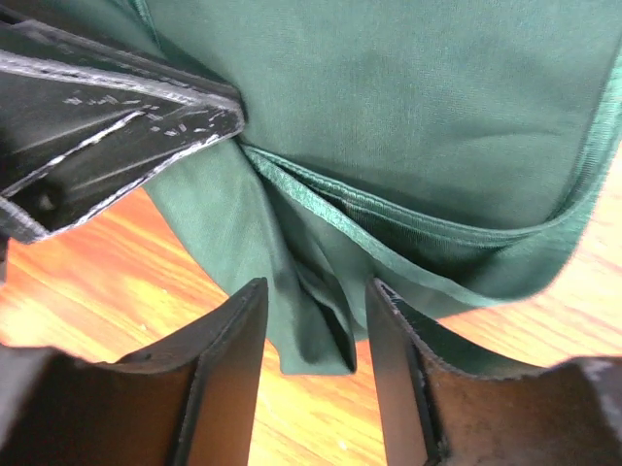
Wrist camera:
farther from camera (the napkin at column 312, row 320 vs the point at column 566, row 224): napkin at column 312, row 320
distance from camera to the point at column 303, row 352 (millimetres): 177
the point at column 328, row 149 distance from viewpoint (millimetres): 146
the point at column 253, row 233 to the napkin at column 312, row 320 straight line (millimetres): 47
the point at column 371, row 416 depth estimate (millimetres): 218
the point at column 481, row 438 z distance from camera (millimetres): 52
Euclidean distance the point at column 437, row 133 to the point at column 566, row 224 (millimetres): 52
